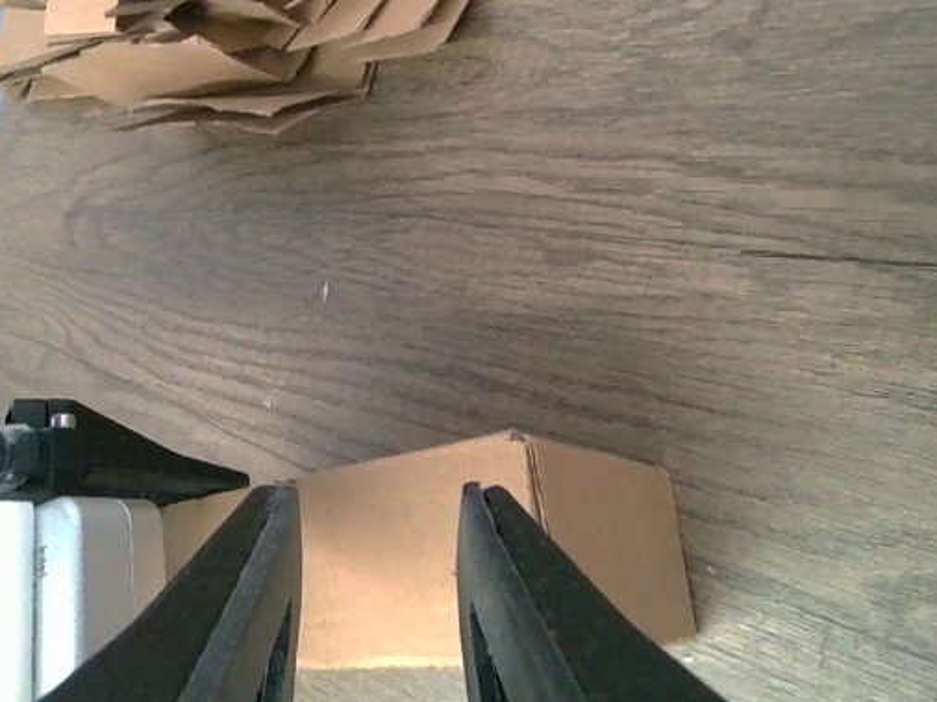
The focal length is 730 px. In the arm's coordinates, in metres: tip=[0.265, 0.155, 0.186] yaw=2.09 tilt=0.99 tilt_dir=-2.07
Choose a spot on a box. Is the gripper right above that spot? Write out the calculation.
Box: pixel (376, 517)
Going straight down, the gripper lands at: (729, 532)
Offset right in the picture ≈ -0.056 m
Offset up in the picture ≈ 0.002 m
Picture right, in the arm's axes = (cos(yaw), sin(yaw)) = (cos(2.09), sin(2.09)) = (-0.496, 0.868)
Picture up, in the arm's axes = (-sin(yaw), cos(yaw)) = (-0.868, -0.496)
Move = offset right × picture right + offset up × picture up = -0.056 × (-0.496, 0.868) + 0.002 × (-0.868, -0.496) = (0.026, -0.050) m
Target = tip + move = (0.265, 0.155) + (0.026, -0.050) = (0.291, 0.105) m
Length of the move = √(0.026² + (-0.050)²) = 0.056 m
Lined up (within 0.02 m)? 0.056 ≥ 0.02, so no
